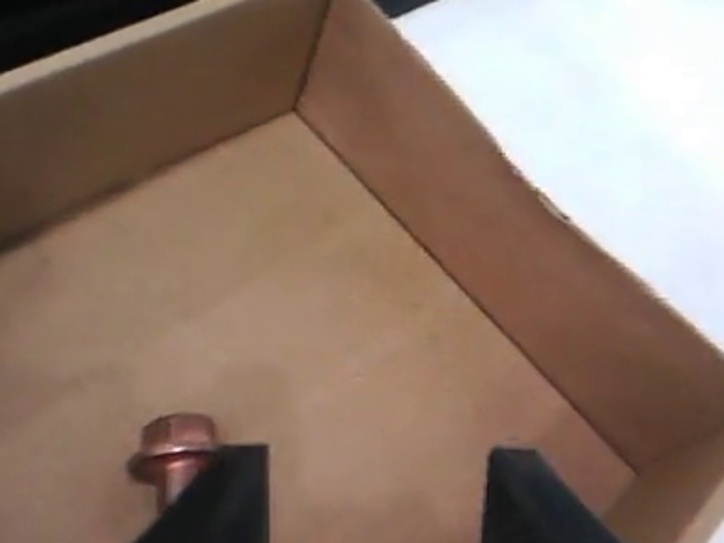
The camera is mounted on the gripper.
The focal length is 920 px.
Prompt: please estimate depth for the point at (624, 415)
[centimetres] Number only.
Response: 22

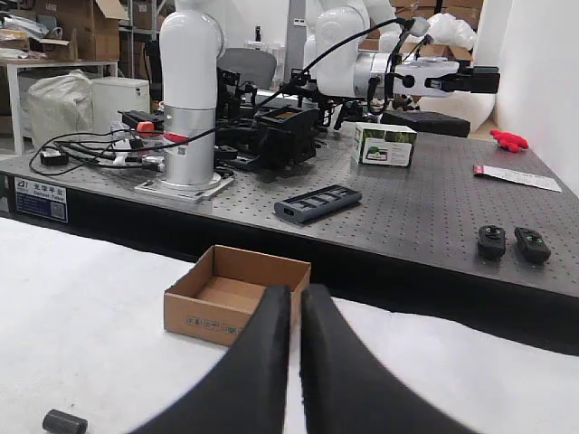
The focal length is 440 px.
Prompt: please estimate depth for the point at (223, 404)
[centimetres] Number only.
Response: 7

